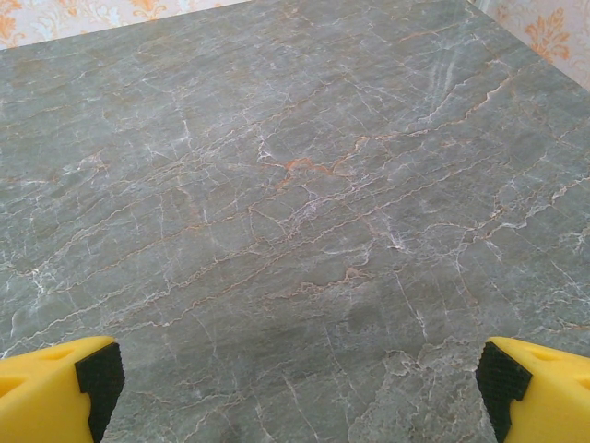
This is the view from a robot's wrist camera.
**Estimate the distance between the camera and the spot at pixel (398, 361).**
Roughly 0.148m from the viewpoint.

**Next: the spot at pixel (332, 249) or the spot at pixel (374, 88), which is closer to the camera?**
I'd say the spot at pixel (332, 249).

**Distance from the spot at pixel (374, 88) to the spot at pixel (398, 361)?**
Just about 0.196m.

